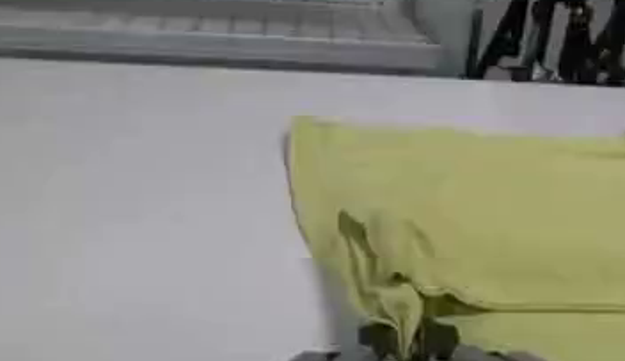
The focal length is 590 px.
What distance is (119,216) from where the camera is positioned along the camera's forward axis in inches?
11.83

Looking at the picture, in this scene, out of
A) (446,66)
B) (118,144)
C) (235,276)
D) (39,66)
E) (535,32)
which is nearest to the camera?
(235,276)

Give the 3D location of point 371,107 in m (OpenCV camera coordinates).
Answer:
(0.050, -0.059, 0.478)

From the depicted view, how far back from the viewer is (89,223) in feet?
0.959

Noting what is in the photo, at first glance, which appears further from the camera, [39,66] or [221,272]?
[39,66]

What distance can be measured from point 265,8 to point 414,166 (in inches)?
36.37

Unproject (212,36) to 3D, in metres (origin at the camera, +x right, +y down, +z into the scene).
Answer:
(-0.158, -0.231, 0.971)

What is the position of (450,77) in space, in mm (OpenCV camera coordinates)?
(232, -172, 966)

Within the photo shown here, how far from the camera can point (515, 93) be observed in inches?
21.32

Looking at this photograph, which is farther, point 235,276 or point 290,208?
point 290,208

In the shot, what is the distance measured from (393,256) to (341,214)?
49 mm

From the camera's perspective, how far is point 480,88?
0.545 m

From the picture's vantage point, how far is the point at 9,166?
346 mm

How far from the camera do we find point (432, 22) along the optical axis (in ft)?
3.500

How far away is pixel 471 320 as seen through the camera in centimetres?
22.5

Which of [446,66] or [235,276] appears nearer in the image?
[235,276]

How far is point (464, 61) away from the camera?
0.903 meters

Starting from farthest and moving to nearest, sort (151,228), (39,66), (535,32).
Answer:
(535,32)
(39,66)
(151,228)

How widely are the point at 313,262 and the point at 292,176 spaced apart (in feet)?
0.282

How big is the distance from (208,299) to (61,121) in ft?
0.758

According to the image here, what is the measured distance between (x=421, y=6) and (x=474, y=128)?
0.764m

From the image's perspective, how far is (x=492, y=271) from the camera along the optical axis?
26.4 cm

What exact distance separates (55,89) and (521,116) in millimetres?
374
